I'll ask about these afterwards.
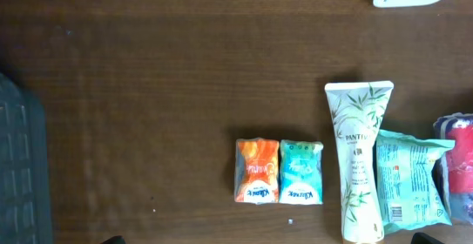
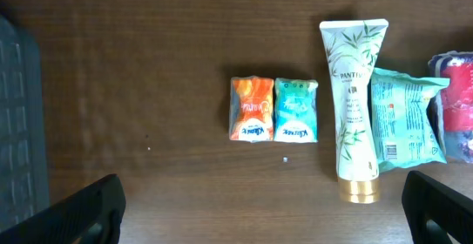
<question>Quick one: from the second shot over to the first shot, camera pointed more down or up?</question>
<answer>Up.</answer>
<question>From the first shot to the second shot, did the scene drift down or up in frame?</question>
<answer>Up.</answer>
